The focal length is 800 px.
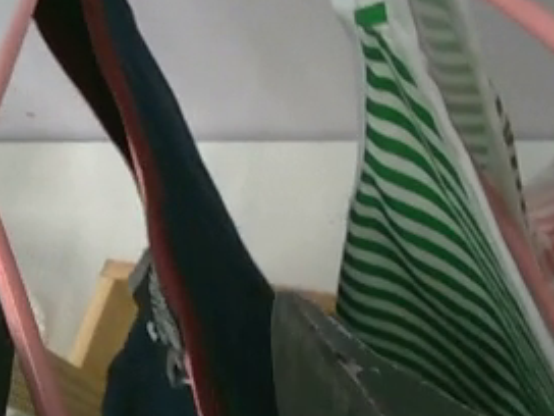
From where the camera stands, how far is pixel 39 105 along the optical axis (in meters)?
0.757

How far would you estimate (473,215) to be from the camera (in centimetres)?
19.8

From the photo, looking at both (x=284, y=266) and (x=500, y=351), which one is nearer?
(x=500, y=351)

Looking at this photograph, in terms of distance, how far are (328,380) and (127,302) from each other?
21.74 inches

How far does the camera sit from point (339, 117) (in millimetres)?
664

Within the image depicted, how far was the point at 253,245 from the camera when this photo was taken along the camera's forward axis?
0.667 meters

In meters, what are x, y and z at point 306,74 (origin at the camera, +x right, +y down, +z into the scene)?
(0.021, -0.102, 0.618)

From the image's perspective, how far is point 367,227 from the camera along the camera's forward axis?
23.4cm

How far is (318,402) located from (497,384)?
0.140 m

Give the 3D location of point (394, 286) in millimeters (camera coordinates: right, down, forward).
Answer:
(34, 23, 242)

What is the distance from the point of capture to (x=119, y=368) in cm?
52.3

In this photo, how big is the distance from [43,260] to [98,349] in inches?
6.08

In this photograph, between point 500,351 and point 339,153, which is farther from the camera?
point 339,153

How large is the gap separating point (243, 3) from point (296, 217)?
0.621 ft

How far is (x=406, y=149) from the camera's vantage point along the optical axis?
8.08 inches

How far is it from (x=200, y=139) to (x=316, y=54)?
18.7 centimetres

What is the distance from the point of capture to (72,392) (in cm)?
57.1

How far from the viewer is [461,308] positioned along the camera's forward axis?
230mm

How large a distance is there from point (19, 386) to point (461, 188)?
0.399 meters

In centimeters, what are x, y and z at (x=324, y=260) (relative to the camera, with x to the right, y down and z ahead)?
(3.6, 4.0, 63.8)
